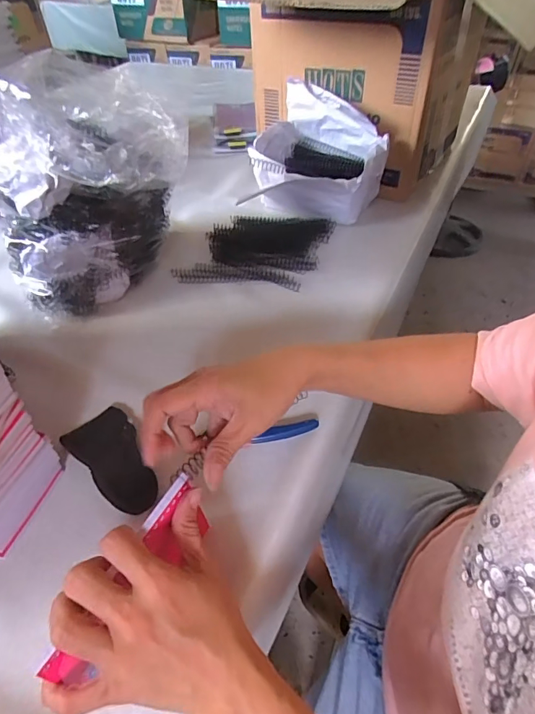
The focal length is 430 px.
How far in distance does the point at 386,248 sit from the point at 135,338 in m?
0.383

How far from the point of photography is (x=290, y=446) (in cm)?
40.1

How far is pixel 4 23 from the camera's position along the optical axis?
665 millimetres

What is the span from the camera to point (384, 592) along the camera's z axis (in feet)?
1.517

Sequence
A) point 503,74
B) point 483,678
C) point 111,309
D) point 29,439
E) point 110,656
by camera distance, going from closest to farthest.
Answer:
point 110,656 → point 483,678 → point 29,439 → point 111,309 → point 503,74

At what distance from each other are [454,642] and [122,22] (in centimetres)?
247.2

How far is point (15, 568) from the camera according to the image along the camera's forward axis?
0.342m

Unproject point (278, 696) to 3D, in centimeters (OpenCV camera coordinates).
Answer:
(0.6, 19.3, 24.5)

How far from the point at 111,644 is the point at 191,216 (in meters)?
0.624

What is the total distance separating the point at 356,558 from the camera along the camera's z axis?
1.596 feet

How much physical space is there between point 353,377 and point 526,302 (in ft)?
6.395

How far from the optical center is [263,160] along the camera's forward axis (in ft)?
1.980

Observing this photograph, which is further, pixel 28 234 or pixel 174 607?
pixel 28 234

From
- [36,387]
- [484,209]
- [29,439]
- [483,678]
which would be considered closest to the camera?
[483,678]

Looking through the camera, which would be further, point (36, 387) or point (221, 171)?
point (221, 171)

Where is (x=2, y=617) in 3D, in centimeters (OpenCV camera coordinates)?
(-19.8, 19.4, 31.8)

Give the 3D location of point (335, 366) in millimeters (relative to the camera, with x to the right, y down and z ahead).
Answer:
(56, 8, 347)

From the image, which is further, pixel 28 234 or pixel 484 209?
pixel 484 209

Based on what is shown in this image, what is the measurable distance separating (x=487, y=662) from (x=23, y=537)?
1.162 feet

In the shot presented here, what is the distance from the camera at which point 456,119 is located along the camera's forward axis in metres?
0.786

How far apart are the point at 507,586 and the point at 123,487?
296 mm

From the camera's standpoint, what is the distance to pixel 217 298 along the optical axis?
0.564 m

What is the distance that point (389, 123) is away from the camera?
639mm
